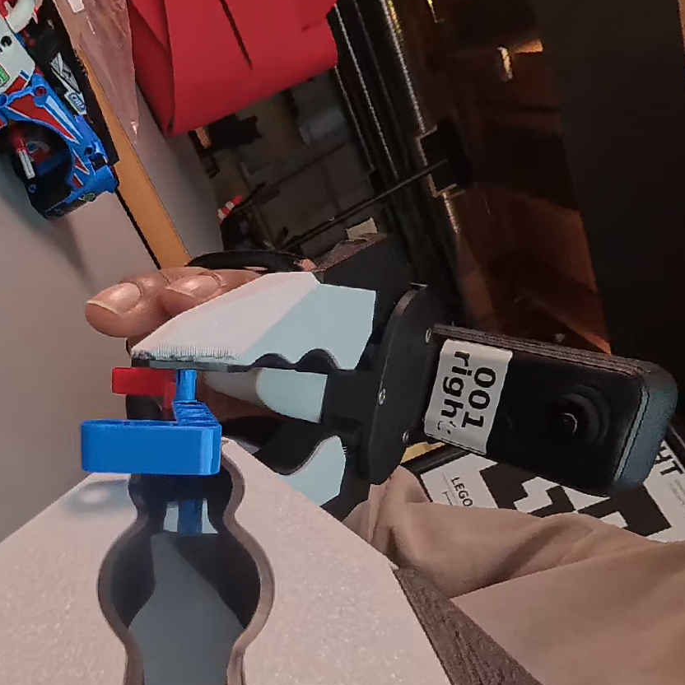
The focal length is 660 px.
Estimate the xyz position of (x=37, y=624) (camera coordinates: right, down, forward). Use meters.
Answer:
(-0.038, 0.035, 0.073)

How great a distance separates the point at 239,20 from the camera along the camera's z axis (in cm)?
97.3

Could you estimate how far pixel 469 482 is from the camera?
892mm

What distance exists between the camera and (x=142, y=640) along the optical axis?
0.801ft

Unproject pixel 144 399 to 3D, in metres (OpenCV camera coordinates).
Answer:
(-0.085, 0.025, 0.279)

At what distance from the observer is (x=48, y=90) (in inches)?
13.63

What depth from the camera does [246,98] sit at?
104.8 cm

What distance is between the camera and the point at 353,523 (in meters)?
0.43

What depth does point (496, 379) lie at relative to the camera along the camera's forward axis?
0.875 feet

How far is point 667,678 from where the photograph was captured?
32.8 centimetres

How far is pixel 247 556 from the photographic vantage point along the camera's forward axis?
9.3 centimetres
